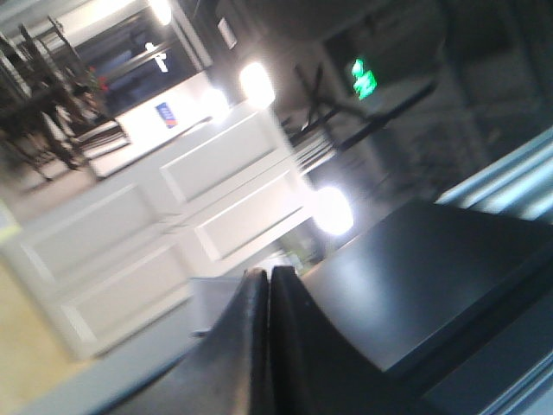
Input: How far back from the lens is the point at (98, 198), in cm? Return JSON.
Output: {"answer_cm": 199.4}
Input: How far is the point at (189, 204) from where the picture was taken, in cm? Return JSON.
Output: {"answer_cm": 203.2}
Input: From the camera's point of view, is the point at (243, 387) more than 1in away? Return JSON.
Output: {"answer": true}
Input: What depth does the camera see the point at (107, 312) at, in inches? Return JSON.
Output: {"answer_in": 79.5}
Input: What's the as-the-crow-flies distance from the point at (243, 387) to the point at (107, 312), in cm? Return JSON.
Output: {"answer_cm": 216.6}
